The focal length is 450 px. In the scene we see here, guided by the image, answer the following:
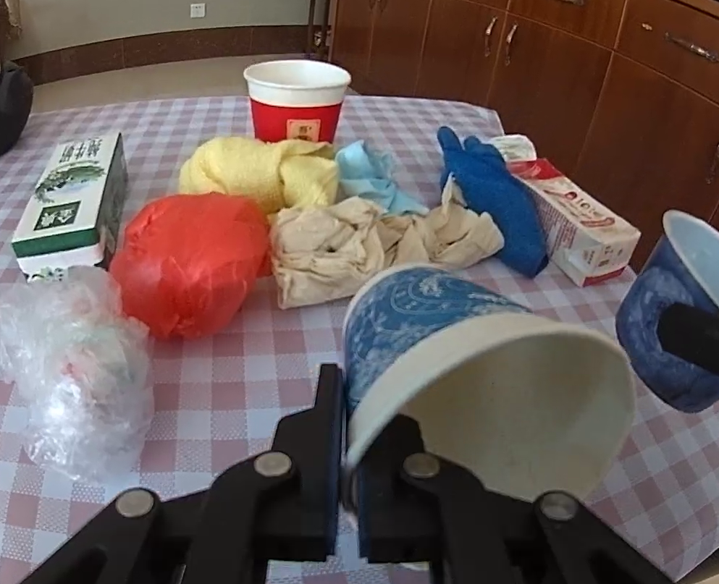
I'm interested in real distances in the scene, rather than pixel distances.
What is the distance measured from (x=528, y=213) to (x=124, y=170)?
0.945 feet

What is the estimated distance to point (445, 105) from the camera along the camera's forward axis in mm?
501

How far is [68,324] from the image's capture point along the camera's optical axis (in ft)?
0.44

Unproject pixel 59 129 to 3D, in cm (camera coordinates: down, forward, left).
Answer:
(-16.7, 36.5, 31.6)

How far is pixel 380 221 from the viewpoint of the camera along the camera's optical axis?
223 millimetres

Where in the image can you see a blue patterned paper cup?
[468,352]

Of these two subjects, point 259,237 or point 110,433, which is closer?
point 110,433

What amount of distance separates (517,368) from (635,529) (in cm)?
10.9

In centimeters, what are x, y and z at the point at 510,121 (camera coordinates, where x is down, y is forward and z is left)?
(-48.7, 116.2, -44.3)

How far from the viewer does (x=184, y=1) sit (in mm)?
1935

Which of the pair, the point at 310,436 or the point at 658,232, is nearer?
the point at 310,436

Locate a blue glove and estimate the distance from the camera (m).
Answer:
[497,200], 0.265 m

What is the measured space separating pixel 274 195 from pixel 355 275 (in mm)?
74

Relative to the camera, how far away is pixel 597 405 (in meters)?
0.11

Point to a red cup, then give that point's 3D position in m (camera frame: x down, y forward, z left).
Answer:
[296, 102], at (-0.120, 0.260, 0.040)

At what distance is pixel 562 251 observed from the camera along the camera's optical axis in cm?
26.8

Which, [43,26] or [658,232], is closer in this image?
[658,232]

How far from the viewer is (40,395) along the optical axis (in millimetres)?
121

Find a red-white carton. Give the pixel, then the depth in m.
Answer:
[577, 221], 0.256 m

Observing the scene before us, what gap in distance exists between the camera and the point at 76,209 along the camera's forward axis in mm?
206

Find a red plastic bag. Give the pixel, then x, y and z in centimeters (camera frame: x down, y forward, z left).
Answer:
(190, 265), at (-1.0, 17.0, 6.9)

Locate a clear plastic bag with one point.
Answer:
(77, 359)

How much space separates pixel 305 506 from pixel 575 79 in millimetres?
1150
